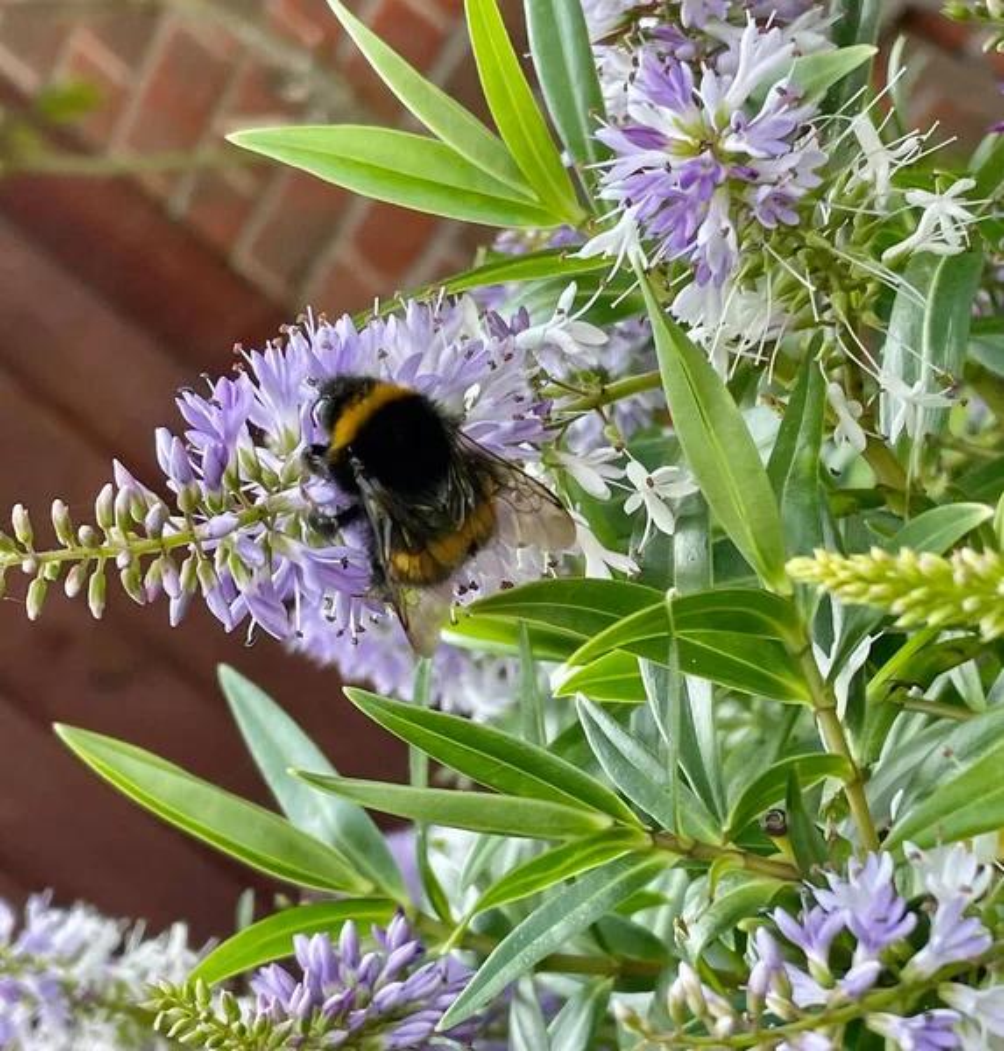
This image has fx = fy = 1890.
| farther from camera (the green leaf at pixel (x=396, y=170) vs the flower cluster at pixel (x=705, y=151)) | The green leaf |
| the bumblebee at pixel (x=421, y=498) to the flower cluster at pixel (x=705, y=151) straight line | 1.6 in |
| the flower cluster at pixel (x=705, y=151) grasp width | 1.0 in |
